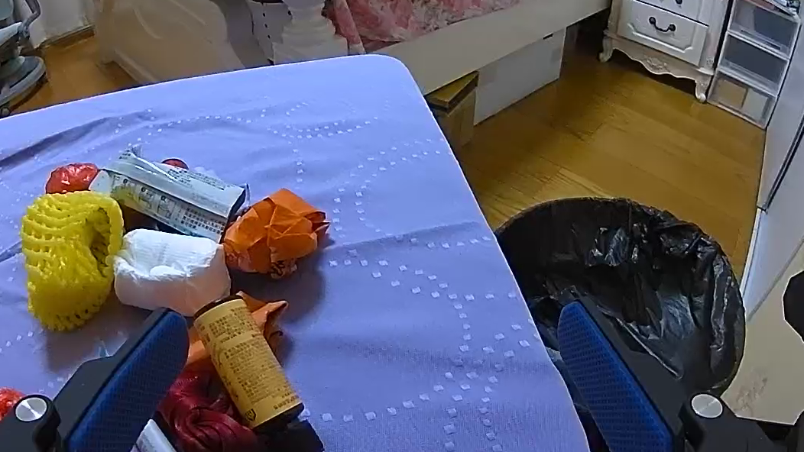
> Where, left or right, would the orange wrapper be in a top-bottom flipped copy of the picture?
left
> If you rotated this photo by 180 degrees, would the orange wrapper be the higher of the two, compared with the brown bottle at <246, 364>?
no
> To drop the printed packet at <173, 192> out of the shot soonest, which way should the camera pan, left or right?
right
